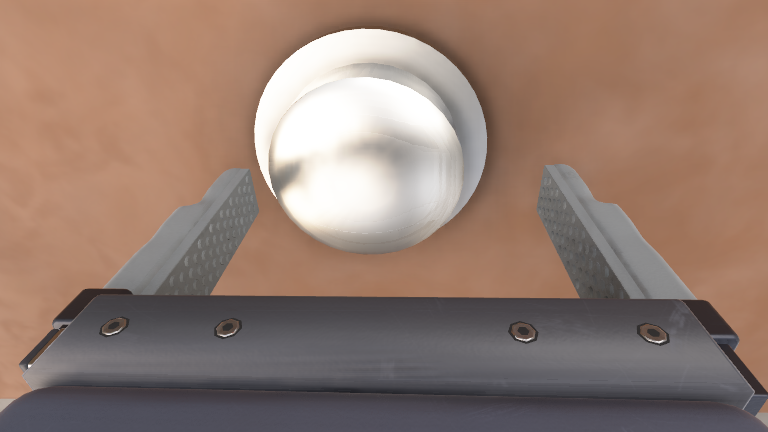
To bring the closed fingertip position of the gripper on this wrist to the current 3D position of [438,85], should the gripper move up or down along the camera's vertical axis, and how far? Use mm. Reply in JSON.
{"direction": "up", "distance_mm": 41}

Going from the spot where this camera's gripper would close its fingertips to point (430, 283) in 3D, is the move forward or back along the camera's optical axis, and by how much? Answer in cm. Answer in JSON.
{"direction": "forward", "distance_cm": 6.6}

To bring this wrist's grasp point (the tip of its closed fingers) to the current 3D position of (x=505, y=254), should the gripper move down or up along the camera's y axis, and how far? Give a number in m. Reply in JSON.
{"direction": "down", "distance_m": 0.030}

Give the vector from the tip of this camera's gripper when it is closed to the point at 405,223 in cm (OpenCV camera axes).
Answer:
(0.5, 1.4, 0.6)

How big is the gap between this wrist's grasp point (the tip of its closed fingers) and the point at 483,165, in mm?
45

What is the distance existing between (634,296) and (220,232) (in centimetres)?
11.9

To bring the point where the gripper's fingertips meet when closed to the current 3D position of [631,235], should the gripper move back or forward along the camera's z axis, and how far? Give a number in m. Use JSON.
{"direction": "back", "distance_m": 0.050}

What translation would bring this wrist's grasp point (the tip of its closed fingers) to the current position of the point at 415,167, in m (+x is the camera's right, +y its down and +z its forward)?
(0.008, -0.008, -0.008)

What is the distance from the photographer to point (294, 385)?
2.49 inches

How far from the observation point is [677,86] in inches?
6.61

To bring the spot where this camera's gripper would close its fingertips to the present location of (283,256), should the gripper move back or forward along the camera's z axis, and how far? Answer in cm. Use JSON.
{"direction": "forward", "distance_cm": 6.0}

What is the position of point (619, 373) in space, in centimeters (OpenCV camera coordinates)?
(3.5, 2.3, 6.2)

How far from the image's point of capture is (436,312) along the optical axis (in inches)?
2.92

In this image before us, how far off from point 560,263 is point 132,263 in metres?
0.192

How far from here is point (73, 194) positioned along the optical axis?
0.209 m

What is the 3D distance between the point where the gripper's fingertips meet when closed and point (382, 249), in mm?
29

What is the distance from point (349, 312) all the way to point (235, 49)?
137mm

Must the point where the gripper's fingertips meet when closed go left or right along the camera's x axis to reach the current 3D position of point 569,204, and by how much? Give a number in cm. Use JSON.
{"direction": "right", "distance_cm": 5.4}

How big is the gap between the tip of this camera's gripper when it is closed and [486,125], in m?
0.052

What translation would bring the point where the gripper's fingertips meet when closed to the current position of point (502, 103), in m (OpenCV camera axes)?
(0.046, -0.037, 0.011)
